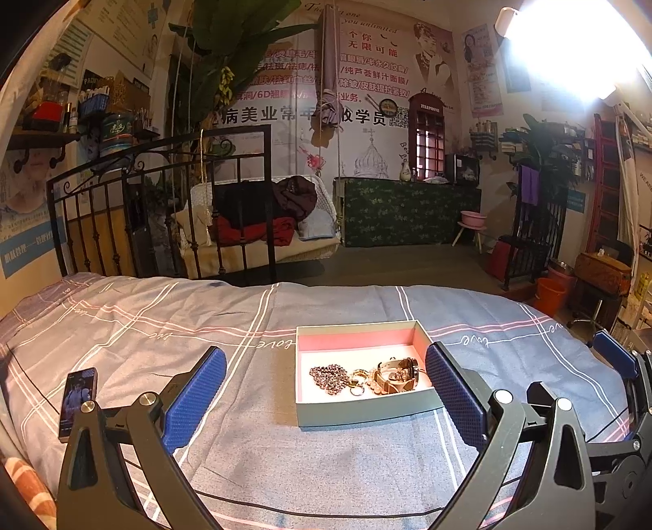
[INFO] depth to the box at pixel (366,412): 10.1 in
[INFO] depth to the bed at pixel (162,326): 17.9 in
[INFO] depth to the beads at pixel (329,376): 13.2 in
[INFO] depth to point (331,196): 109.8 in
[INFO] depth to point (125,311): 18.7 in
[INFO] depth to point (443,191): 103.9 in
